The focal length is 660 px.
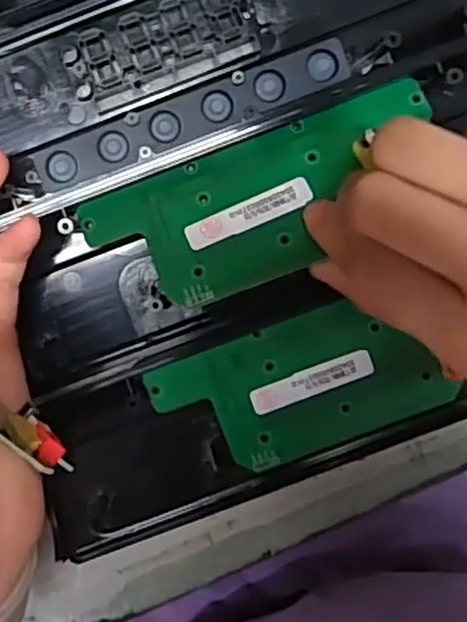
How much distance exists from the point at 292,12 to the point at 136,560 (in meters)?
0.23

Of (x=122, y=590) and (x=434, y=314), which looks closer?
(x=434, y=314)

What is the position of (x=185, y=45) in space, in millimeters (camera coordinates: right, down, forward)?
(-19, -104, 249)

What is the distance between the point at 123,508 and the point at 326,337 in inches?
4.15

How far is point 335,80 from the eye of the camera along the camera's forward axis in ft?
0.84

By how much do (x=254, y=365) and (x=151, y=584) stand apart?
0.11 m

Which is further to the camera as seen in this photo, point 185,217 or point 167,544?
point 167,544

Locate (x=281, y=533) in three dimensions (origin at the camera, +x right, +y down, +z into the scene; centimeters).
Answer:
(1.9, 9.3, 29.3)

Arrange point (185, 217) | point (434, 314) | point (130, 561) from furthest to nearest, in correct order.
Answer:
point (130, 561)
point (185, 217)
point (434, 314)

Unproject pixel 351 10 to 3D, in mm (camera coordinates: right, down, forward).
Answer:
(46, -119, 256)

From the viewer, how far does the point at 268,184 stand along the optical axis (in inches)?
9.80

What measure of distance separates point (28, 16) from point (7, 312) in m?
0.12

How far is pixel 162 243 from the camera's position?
0.24m

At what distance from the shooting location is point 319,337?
265 mm

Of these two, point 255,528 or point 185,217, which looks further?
point 255,528

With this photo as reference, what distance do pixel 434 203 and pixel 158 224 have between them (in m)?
0.10

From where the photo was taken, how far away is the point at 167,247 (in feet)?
0.80

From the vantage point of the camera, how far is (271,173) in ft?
0.82

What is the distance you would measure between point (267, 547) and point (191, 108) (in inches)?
7.30

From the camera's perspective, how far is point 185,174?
0.25m

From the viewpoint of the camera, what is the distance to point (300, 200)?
246mm

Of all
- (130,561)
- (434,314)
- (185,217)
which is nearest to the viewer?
(434,314)

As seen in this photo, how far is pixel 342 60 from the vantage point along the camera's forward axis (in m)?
0.26
